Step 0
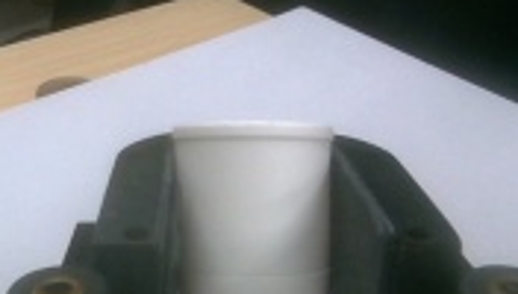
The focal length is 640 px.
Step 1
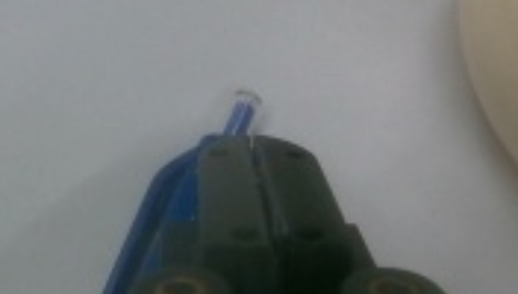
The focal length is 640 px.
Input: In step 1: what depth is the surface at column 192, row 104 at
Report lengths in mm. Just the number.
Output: 126
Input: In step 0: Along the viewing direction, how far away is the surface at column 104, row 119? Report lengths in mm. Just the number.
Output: 378
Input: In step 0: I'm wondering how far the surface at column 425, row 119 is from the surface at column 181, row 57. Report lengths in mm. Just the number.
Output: 178
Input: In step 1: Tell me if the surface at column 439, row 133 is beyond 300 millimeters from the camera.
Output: No
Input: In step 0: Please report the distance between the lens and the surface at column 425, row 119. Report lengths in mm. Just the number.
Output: 462
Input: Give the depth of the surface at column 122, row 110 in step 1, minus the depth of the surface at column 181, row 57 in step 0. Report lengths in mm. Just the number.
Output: -338
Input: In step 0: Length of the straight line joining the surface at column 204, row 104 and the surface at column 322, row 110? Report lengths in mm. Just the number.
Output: 83
